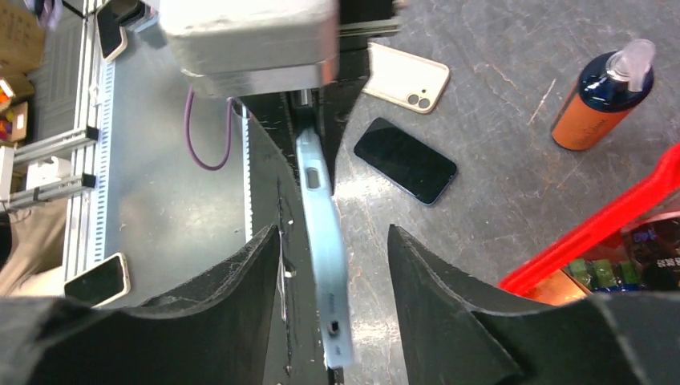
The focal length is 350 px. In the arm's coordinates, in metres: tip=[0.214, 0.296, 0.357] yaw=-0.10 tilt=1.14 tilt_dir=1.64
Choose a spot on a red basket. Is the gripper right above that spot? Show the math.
Red basket: pixel (657, 186)
Going straight down, the gripper lands at: (333, 234)
Error right in the picture ≈ 0.160 m
Error up in the picture ≈ 0.029 m
Picture right, in the arm's axes = (cos(yaw), sin(yaw)) = (cos(-0.10), sin(-0.10)) = (0.995, -0.100)
Picture up, in the arm's axes = (-sin(yaw), cos(yaw)) = (0.100, 0.995)
Move = error right · picture right + error up · picture up = 0.160 · (0.995, -0.100) + 0.029 · (0.100, 0.995) = (0.162, 0.013) m
Goal = tip + move = (0.214, 0.296) + (0.162, 0.013) = (0.376, 0.309) m
Distance to move = √(0.162² + 0.013²) = 0.163 m
Lined up (within 0.02 m)? 0.163 ≥ 0.02, so no
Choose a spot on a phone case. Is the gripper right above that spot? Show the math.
Phone case: pixel (409, 78)
Going straight down, the gripper lands at: (333, 234)
Error right in the picture ≈ -0.003 m
Error up in the picture ≈ 0.267 m
Picture right, in the arm's axes = (cos(yaw), sin(yaw)) = (cos(-0.10), sin(-0.10)) = (0.995, -0.100)
Picture up, in the arm's axes = (-sin(yaw), cos(yaw)) = (0.100, 0.995)
Move = error right · picture right + error up · picture up = -0.003 · (0.995, -0.100) + 0.267 · (0.100, 0.995) = (0.024, 0.266) m
Goal = tip + move = (0.214, 0.296) + (0.024, 0.266) = (0.238, 0.562) m
Distance to move = √(0.024² + 0.266²) = 0.267 m
Lined up (within 0.02 m)? 0.267 ≥ 0.02, so no
